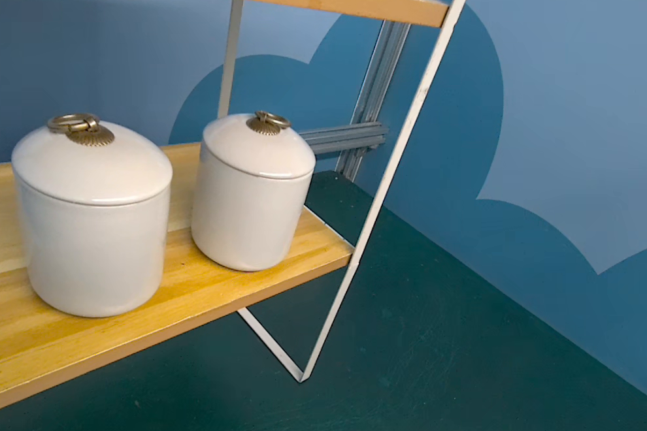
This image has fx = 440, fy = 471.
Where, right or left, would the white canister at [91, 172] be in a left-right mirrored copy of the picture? Right
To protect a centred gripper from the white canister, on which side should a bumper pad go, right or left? Left
